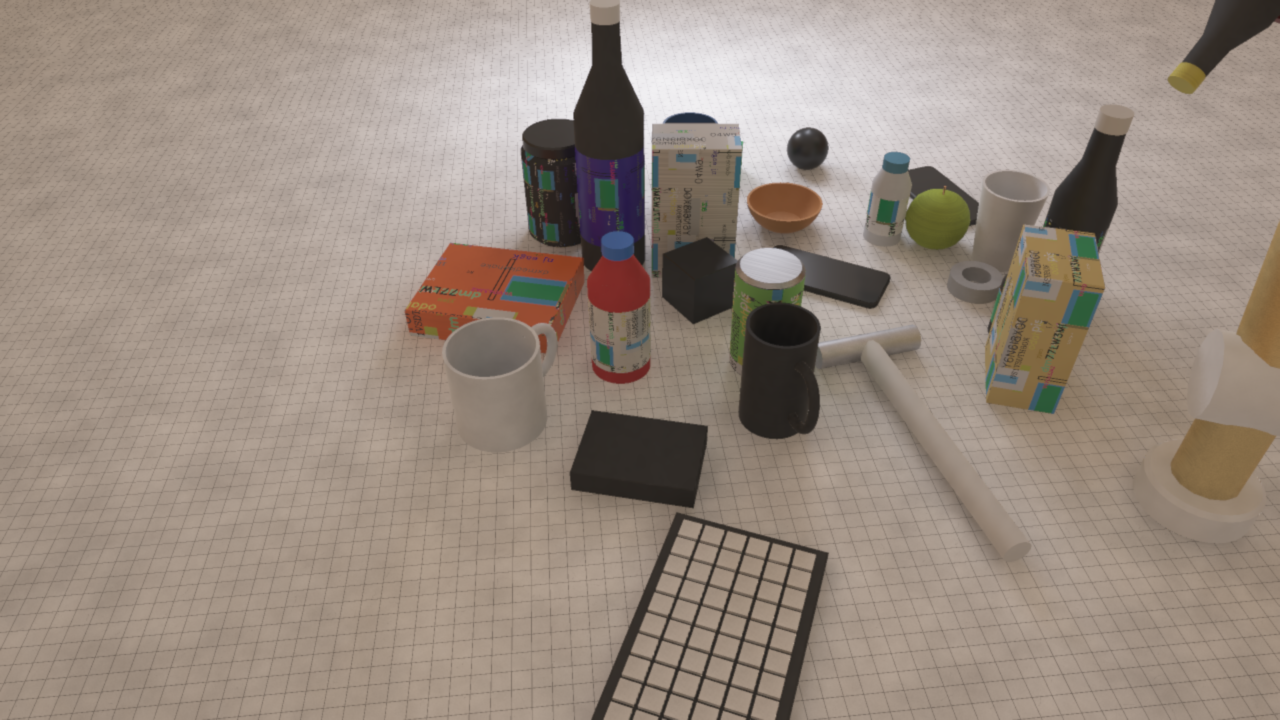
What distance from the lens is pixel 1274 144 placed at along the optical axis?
127.0cm

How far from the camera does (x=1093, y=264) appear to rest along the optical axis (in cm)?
78.7

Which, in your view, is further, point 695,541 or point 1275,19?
point 1275,19

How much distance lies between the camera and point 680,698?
62.5cm

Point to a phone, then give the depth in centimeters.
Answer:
(841,279), 101.8 centimeters

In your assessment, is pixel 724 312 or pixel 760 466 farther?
pixel 724 312

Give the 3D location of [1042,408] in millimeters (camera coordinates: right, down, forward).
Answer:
(387, 47, 859)

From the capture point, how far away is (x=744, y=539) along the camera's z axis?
2.392 feet

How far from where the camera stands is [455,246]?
1.029 meters

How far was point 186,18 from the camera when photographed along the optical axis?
1696 mm

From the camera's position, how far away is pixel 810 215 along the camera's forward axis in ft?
3.657

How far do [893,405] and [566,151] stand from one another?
45.4 centimetres

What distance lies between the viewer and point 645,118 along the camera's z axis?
1.354 m

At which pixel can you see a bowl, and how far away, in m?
[784,206], 1.140 m

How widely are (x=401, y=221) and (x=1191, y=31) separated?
56.31 inches

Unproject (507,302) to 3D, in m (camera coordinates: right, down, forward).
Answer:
(-0.141, -0.061, 0.946)

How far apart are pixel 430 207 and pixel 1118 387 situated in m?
0.830

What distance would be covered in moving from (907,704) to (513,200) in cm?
79.0
